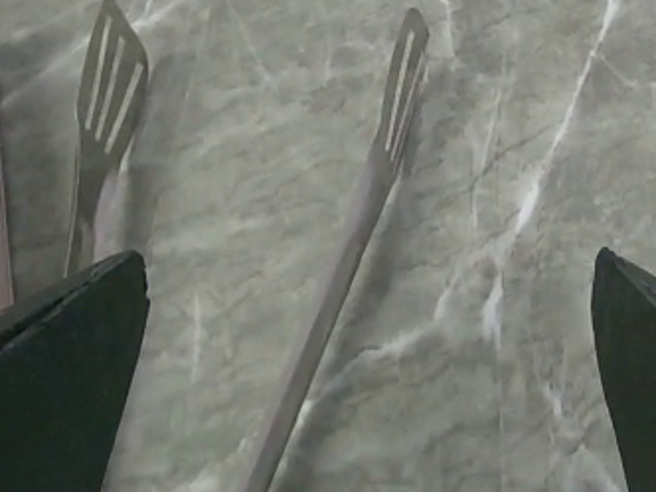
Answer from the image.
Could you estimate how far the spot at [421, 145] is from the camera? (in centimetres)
27.6
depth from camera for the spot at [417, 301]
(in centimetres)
25.0
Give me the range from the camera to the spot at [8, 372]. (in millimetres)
104
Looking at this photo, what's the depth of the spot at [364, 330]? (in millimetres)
249
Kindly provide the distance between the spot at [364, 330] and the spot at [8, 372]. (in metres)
0.154
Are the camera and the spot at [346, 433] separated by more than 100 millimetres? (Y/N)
Y
